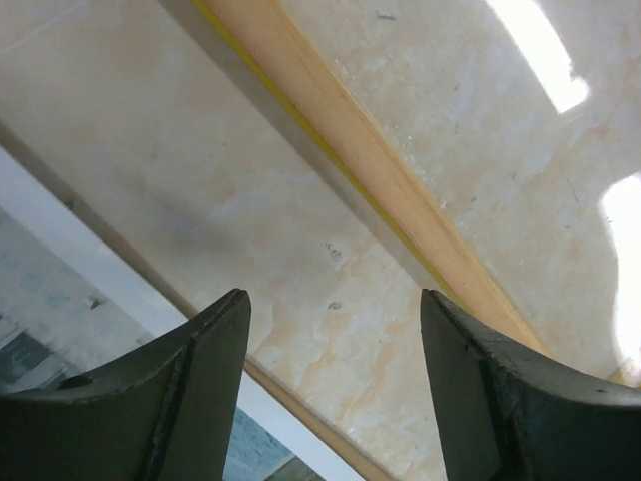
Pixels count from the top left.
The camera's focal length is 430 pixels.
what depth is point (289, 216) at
0.170m or so.
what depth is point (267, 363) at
0.190m or so.
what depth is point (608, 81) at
0.189m or so.
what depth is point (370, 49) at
0.157m or so.
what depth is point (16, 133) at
0.136m or so.
